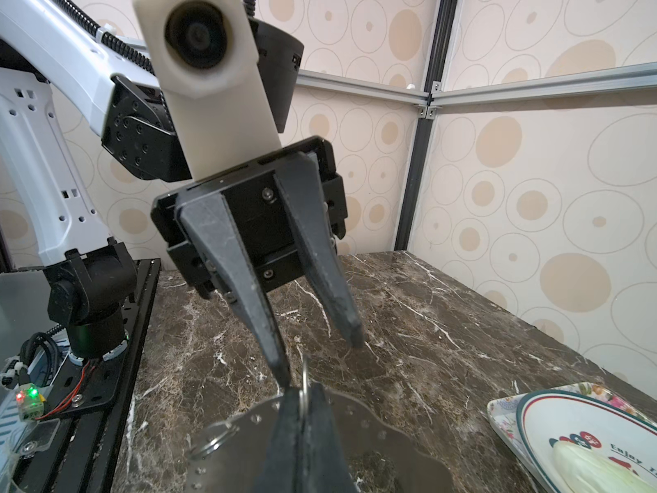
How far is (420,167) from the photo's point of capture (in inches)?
33.99

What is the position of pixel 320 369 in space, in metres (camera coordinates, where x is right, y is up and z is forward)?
(-0.013, -0.167, 0.403)

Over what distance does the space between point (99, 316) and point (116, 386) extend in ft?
0.279

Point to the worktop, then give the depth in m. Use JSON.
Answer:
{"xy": [444, 320], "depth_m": 0.562}

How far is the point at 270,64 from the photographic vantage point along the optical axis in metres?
0.175

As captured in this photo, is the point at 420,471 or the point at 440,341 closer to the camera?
the point at 420,471

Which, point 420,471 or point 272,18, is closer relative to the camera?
point 420,471

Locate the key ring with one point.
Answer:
(215, 441)

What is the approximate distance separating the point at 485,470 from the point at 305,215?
353 millimetres

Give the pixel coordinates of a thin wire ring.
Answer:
(305, 378)

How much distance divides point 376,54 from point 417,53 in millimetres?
134

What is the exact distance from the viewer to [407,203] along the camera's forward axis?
897 mm

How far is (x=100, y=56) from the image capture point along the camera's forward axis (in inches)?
8.21

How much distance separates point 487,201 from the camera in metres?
0.704

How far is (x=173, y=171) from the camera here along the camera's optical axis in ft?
0.666

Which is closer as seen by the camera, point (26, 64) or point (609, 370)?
point (26, 64)

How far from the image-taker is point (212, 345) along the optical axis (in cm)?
41.6

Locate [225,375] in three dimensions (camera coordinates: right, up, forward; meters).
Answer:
(-0.144, -0.166, 0.369)

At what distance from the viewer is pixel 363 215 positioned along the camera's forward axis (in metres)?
0.865

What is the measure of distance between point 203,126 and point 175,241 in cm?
5.7
